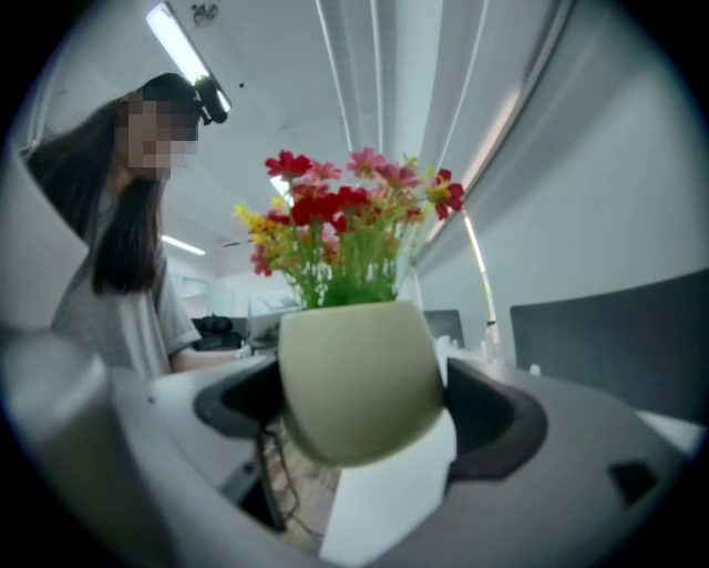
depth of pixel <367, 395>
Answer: 6.0 centimetres
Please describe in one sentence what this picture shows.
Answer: A wide-angle view from a gripper shows a pale pot of red, pink and yellow flowers held between dark jaws, with a long-haired person in a grey top standing to the left in a bright indoor room.
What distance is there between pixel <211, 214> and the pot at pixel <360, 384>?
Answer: 432.1 centimetres
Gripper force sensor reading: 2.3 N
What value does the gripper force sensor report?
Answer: The gripper force sensor reports 2.3 N.
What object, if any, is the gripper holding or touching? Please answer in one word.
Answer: Pot
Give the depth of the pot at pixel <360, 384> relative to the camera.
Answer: 6.1 centimetres
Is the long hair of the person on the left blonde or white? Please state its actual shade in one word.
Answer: Dark
